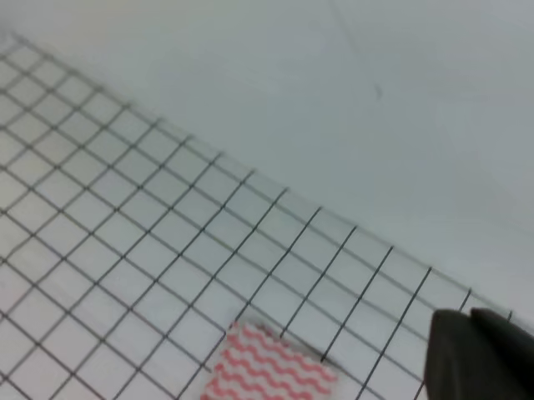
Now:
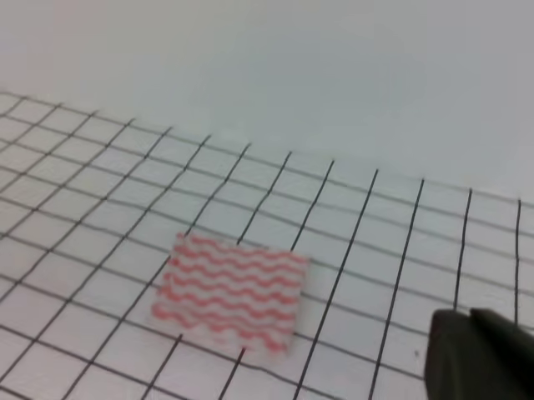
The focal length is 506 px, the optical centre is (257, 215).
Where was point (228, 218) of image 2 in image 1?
[279, 304]
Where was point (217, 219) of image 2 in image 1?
[268, 301]
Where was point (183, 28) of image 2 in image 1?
[274, 124]
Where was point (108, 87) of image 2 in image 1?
[199, 134]
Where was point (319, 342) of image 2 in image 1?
out of view
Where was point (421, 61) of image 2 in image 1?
[490, 226]
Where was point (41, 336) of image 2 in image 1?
out of view
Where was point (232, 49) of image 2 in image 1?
[315, 153]
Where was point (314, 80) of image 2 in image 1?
[387, 199]
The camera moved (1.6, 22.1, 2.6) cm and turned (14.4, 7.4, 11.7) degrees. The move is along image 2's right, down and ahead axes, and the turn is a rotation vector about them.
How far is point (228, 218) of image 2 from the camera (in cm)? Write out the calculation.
Match in image 1: (279, 304)
Lens distortion: small
With the camera's turn undone = (279, 304) rotated by (-14.4, -7.4, -11.7) degrees = (246, 443)
Parallax in y = 443 - 218 = 225 px
Pixels from centre = 443 - 215 = 228 px
Depth = (focal length · move down - pixels from centre · move ahead) / parallax = (506 · 22.1 - 228 · 2.6) / 225 = (11182.6 - 592.8) / 225 = 10589.8 / 225 = 47.1 cm
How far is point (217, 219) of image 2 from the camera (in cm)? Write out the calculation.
Match in image 1: (268, 301)
Lens distortion: small
With the camera's turn undone = (268, 301) rotated by (-14.4, -7.4, -11.7) degrees = (233, 443)
Parallax in y = 443 - 219 = 224 px
Pixels from centre = 443 - 215 = 228 px
Depth = (focal length · move down - pixels from centre · move ahead) / parallax = (506 · 22.1 - 228 · 2.6) / 224 = (11182.6 - 592.8) / 224 = 10589.8 / 224 = 47.3 cm
